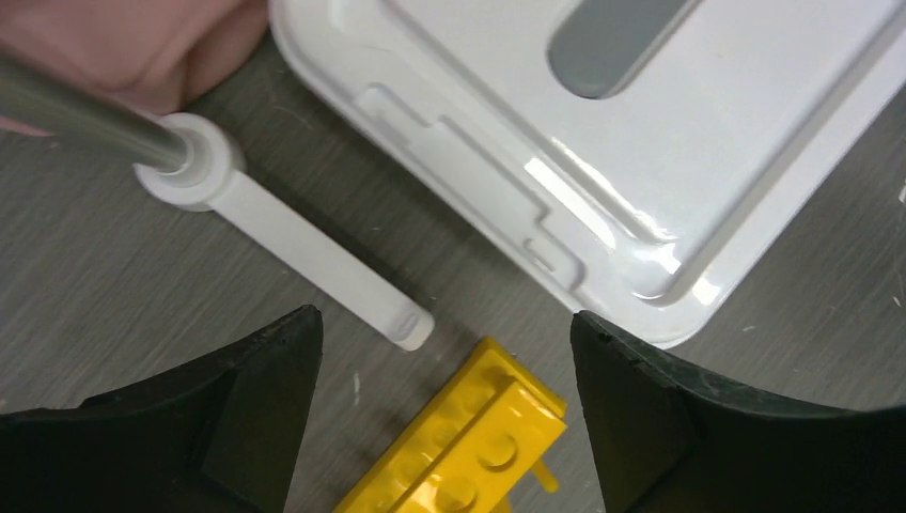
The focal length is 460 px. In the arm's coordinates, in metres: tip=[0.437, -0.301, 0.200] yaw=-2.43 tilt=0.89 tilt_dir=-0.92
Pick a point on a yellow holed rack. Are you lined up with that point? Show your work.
Yellow holed rack: pixel (488, 424)
Where the gripper would land if lowered straight down: (429, 288)
Gap right in the image ≈ 0.028 m
Gap up in the image ≈ -0.067 m
Image right, in the arm's axes = (cos(yaw), sin(yaw)) = (cos(-2.43), sin(-2.43)) = (-0.757, -0.653)
Image up, in the arm's axes = (-sin(yaw), cos(yaw)) = (0.653, -0.757)
Move = gap right × image right + gap up × image up = 0.028 × (-0.757, -0.653) + (-0.067) × (0.653, -0.757) = (-0.065, 0.032) m
Target = tip + move = (0.437, -0.301) + (-0.065, 0.032) = (0.372, -0.269) m
Distance to move = √((-0.065)² + 0.032²) = 0.072 m
Lined up (within 0.02 m)? 0.072 ≥ 0.02, so no
